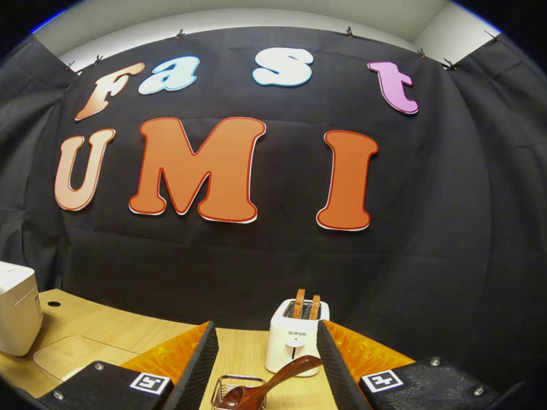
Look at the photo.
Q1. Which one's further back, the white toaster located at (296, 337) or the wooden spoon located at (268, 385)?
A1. the white toaster

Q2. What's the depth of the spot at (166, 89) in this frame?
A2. 61.6 cm

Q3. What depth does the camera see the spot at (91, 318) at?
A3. 43.7 cm

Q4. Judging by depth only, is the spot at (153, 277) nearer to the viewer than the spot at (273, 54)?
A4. yes

